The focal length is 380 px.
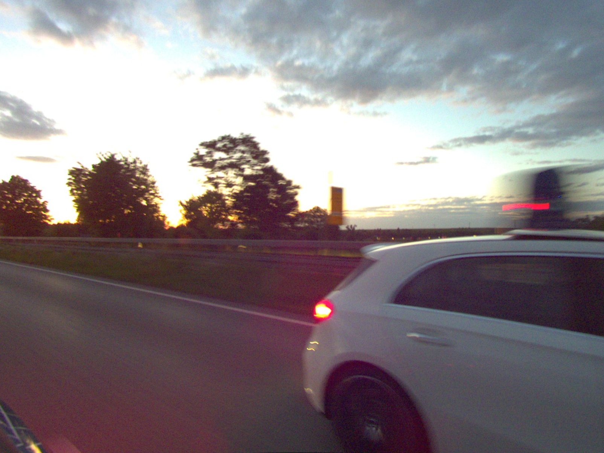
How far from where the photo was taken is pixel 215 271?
10.9m

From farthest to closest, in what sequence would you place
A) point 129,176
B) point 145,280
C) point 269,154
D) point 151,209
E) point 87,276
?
point 151,209, point 129,176, point 269,154, point 87,276, point 145,280

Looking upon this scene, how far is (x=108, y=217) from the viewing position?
42325 mm

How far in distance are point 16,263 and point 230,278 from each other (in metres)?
15.6

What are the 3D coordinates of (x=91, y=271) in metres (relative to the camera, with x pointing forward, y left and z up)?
(13.16, 7.35, -1.52)

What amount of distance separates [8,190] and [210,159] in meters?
67.9

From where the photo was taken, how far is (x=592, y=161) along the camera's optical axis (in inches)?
448

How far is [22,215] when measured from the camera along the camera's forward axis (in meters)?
76.1

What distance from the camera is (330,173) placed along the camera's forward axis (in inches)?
969

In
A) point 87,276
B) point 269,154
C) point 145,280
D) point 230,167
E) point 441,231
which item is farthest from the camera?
point 269,154

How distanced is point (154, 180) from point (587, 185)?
47.9m

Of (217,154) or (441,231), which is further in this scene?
(217,154)

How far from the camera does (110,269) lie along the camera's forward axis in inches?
535

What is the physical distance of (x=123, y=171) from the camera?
46.1m

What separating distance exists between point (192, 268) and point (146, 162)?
4083cm

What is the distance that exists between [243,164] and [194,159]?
4344 mm

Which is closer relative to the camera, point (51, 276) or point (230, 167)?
point (51, 276)

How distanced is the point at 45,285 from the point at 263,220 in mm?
18756

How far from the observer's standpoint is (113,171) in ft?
142

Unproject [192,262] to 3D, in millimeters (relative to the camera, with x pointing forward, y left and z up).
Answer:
(12781, 3722, -1179)

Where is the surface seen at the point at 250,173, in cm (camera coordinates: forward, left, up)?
(3009, 413, 408)

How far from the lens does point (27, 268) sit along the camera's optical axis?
1599 centimetres

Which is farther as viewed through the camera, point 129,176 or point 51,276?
point 129,176
